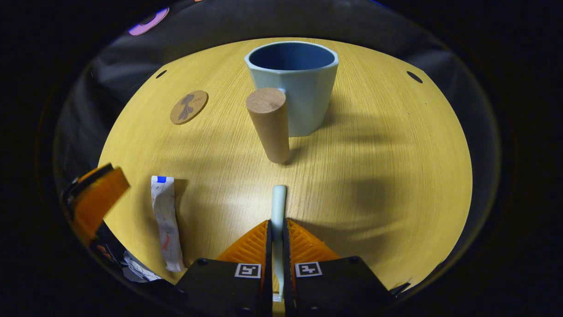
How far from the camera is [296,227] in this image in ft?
0.386

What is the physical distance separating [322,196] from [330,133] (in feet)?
0.273

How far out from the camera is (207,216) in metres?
0.145

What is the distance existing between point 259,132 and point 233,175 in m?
0.089

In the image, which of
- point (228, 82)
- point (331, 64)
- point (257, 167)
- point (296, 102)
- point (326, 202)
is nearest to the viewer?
point (331, 64)

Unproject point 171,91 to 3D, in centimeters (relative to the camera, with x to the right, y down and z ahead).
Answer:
(-26.5, -18.9, 25.1)

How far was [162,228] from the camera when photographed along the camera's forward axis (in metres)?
0.112

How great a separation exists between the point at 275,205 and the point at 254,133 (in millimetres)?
100

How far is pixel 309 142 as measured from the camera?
16.8 centimetres

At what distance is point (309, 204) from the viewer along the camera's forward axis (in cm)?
14.2

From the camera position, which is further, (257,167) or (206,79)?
(206,79)

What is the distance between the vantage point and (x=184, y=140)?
18.6 cm

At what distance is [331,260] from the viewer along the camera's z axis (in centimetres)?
6.2

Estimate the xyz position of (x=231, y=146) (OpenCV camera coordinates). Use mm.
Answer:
(-61, -17, 175)

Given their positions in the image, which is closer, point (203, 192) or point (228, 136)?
point (203, 192)

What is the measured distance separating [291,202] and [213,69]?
1.148 feet

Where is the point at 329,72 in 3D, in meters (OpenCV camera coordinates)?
(0.035, -0.070, 0.086)

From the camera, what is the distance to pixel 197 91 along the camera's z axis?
0.224 meters

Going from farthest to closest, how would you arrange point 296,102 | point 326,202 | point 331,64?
point 326,202 → point 296,102 → point 331,64

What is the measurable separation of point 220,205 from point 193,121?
15.2 cm

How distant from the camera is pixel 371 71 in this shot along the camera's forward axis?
216 mm

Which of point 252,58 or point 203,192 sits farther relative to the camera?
point 203,192

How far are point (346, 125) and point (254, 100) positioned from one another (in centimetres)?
13.8
